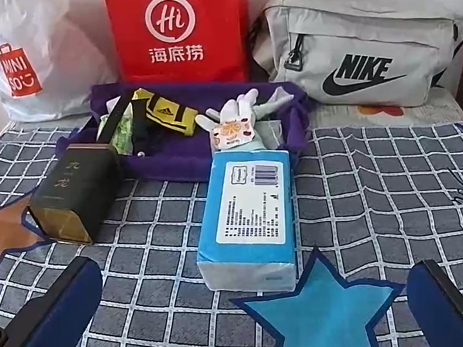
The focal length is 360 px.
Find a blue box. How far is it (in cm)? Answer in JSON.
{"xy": [246, 251], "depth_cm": 31.8}
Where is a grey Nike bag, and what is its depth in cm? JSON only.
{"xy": [353, 54], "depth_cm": 55.3}
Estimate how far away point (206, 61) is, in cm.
59.7
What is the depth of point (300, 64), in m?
0.58
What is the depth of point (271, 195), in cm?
36.8
